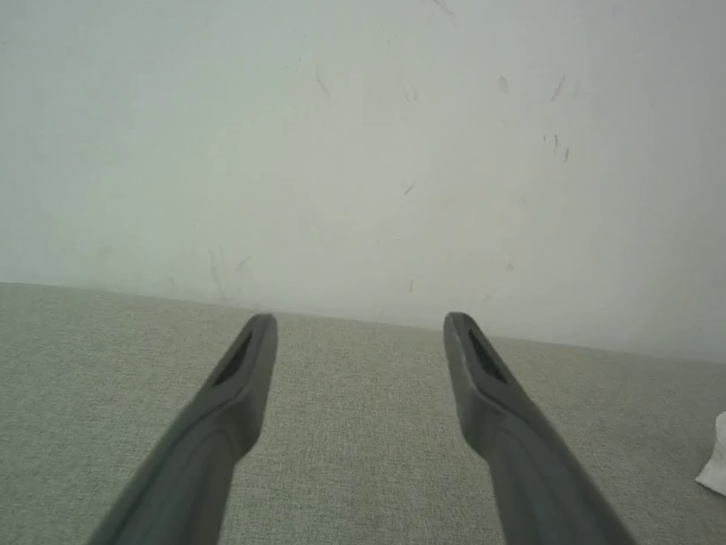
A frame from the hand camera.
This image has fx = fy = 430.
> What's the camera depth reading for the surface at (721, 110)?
48 cm
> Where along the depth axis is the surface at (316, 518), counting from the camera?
23 cm
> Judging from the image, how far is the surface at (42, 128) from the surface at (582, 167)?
65 cm
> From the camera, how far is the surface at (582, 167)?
51 cm
